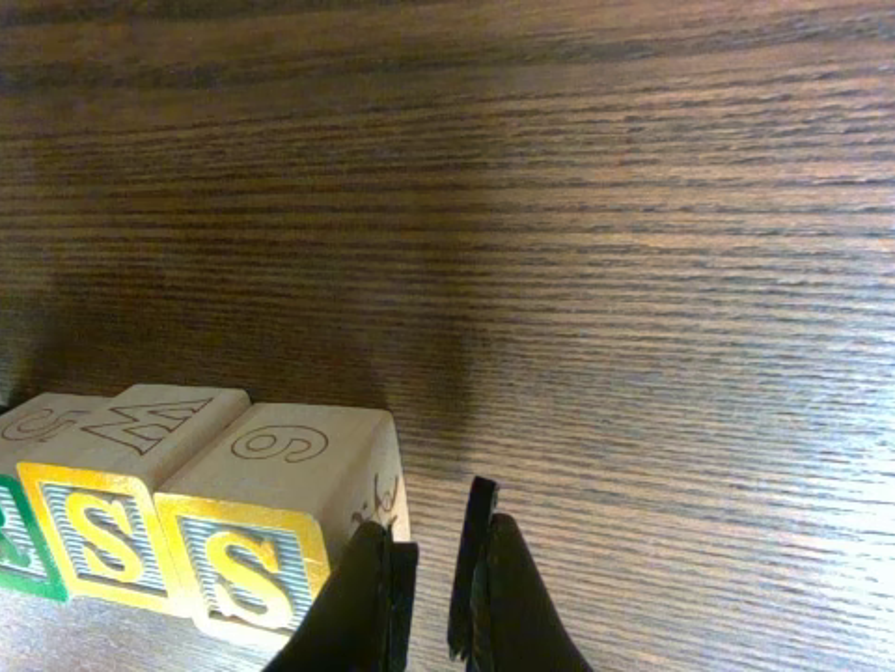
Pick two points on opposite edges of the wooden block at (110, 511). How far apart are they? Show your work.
True span ≈ 4.2 cm
Opposite edges: (86, 593), (149, 384)
Span in the image = sqrt((149 - 86)^2 + (593 - 384)^2) = 218 px
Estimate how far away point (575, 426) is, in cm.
10.1
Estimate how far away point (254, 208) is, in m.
0.107
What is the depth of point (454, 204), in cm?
9.4
